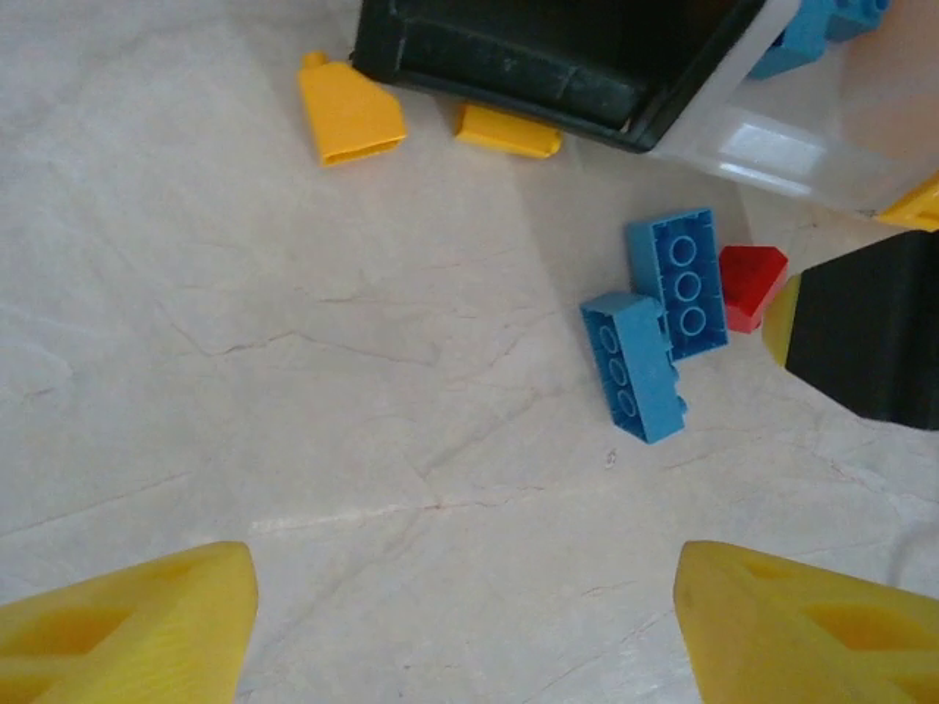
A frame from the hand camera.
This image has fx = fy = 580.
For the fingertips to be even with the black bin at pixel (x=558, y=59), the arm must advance 158 millimetres.
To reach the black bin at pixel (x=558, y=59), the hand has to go right.
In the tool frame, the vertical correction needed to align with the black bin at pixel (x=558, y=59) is 77 millimetres up.
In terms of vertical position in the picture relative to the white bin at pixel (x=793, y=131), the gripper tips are further down.
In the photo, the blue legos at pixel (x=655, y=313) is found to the right of the gripper.
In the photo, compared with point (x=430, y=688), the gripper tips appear higher.
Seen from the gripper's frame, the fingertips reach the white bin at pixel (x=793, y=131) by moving 133 millimetres to the right, 52 millimetres up and 177 millimetres forward.
